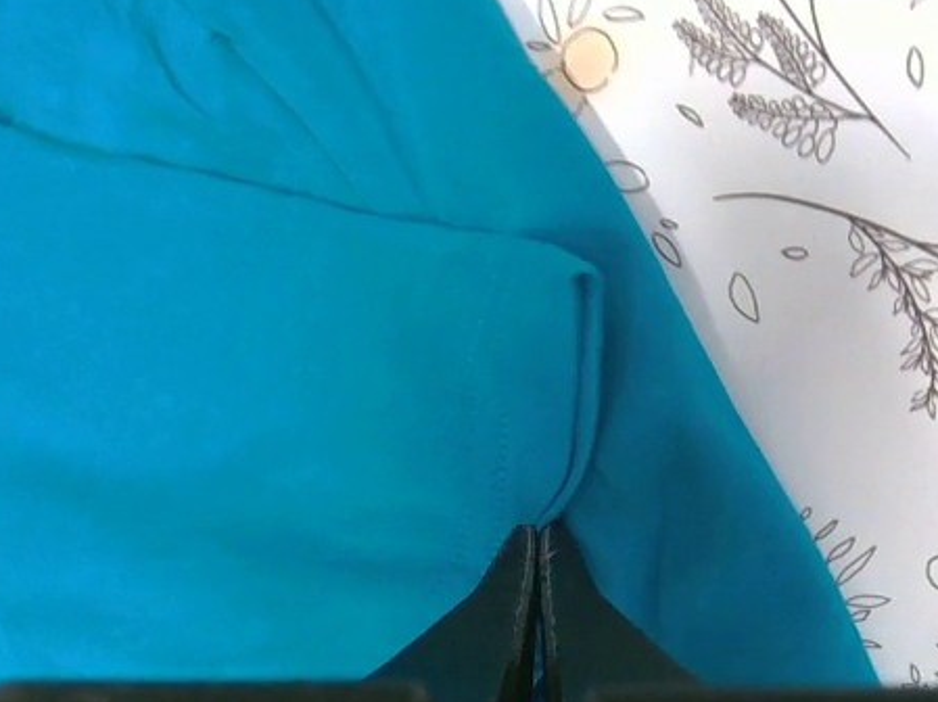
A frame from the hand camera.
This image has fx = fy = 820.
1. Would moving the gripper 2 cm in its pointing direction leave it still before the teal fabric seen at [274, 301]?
Yep
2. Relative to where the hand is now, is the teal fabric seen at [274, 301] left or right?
Left
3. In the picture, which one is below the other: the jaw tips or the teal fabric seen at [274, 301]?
The jaw tips
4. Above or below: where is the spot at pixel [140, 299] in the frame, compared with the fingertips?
Above
